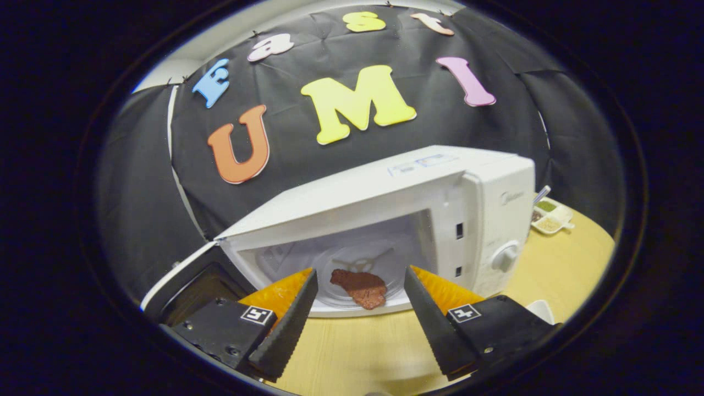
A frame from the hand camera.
<question>How far is pixel (236, 226) from where the picture was taken?</question>
<answer>roughly 216 mm</answer>
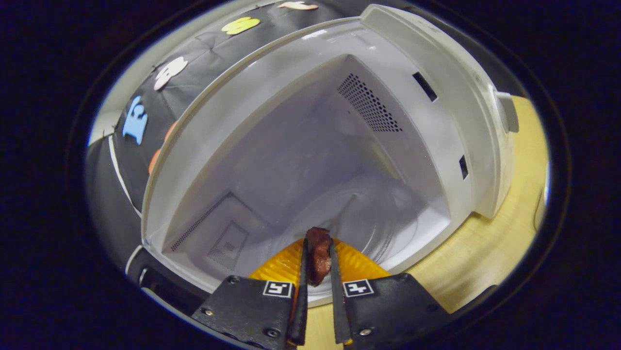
<question>How far is pixel (305, 281) from where the picture was taken?</question>
<answer>roughly 71 mm</answer>
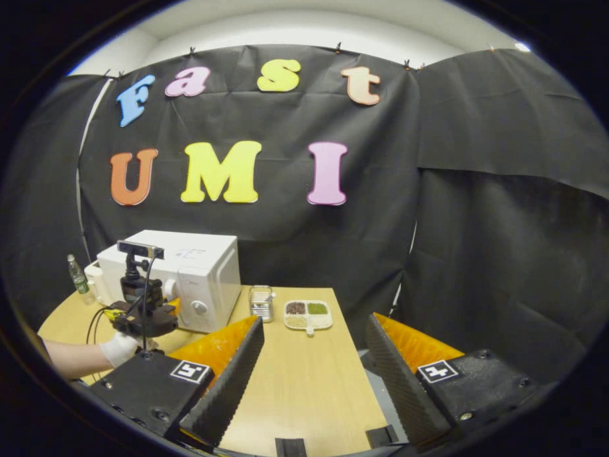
<question>How far is pixel (333, 324) from where the picture was taken?</question>
<answer>roughly 607 mm</answer>
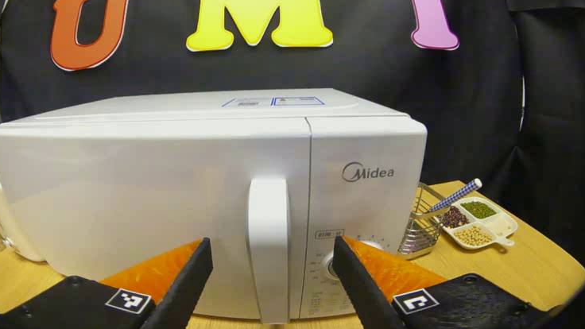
<question>How far is pixel (358, 147) from where the picture was taken?</question>
<answer>roughly 147 mm</answer>
